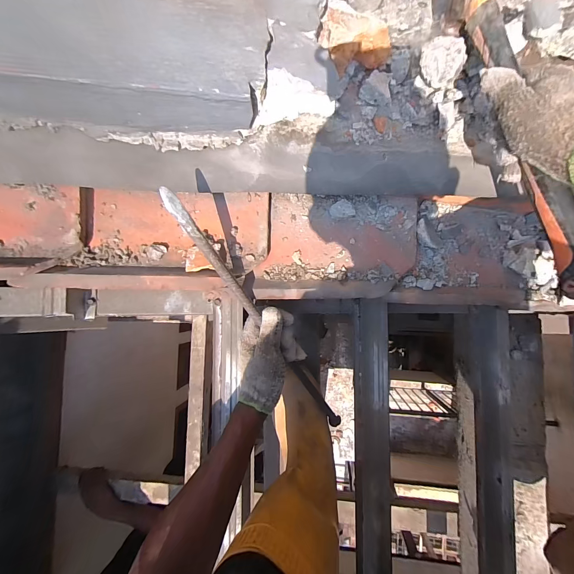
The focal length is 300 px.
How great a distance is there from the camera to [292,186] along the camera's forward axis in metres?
0.37

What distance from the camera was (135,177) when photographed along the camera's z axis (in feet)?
1.14

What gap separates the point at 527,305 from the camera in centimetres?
46.8

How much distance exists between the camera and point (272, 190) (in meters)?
0.37

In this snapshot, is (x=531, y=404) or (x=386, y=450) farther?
(x=531, y=404)

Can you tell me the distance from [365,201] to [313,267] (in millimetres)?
117

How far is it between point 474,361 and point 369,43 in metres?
0.52

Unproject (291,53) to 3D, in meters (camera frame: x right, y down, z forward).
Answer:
(0.005, -0.222, 0.281)

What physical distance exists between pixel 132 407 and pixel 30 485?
1.307 feet

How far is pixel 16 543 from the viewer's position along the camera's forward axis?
996 millimetres

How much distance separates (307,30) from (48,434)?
1379 mm

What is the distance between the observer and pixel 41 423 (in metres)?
1.01

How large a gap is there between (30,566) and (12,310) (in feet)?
4.13

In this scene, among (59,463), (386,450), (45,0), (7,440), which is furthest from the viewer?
(59,463)

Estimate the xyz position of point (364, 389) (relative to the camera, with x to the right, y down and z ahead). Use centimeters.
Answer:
(12.3, 16.4, 47.3)

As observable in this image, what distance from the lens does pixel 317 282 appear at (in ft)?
1.33

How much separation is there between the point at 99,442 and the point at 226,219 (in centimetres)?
131.3

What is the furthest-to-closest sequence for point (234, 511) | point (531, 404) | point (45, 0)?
point (531, 404) → point (234, 511) → point (45, 0)

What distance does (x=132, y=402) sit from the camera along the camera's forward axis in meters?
1.34

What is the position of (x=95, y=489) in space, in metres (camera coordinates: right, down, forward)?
(-0.667, 0.703, 1.031)

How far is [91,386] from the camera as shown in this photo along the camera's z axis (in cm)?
118.8

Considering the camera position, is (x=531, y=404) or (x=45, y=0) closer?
(x=45, y=0)

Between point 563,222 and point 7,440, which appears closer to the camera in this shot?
point 563,222
